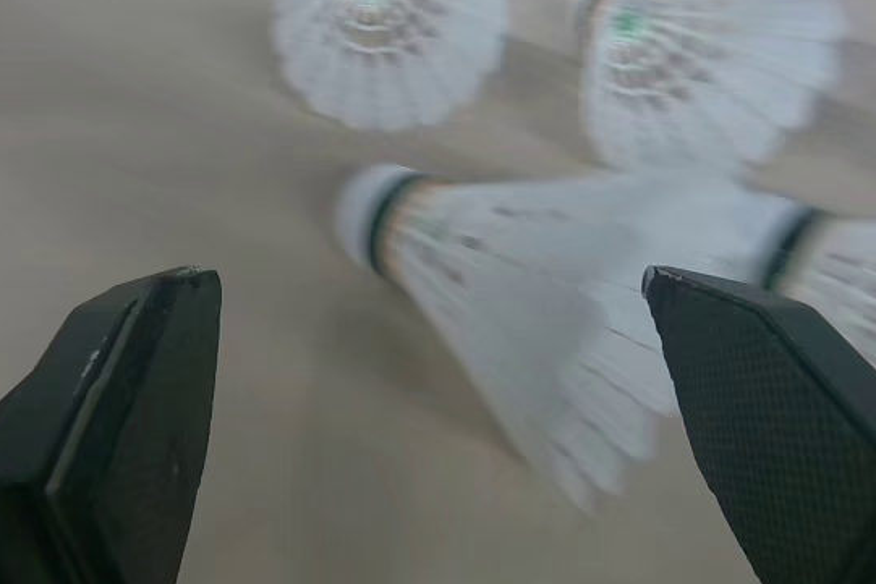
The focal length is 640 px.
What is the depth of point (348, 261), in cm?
16.0
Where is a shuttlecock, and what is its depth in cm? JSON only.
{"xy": [391, 21], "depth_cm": 20.5}
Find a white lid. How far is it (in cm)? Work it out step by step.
Location: (368, 186)
Edges: (343, 250), (387, 165)
Size in the image = √((387 − 343)² + (250 − 165)²) = 96 px
Real size ≈ 2.5 cm
Depth = focal length × real size / size in the image = 640 × 2.5 / 96 = 16.7 cm
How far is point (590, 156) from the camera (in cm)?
19.2
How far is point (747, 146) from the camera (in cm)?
16.4
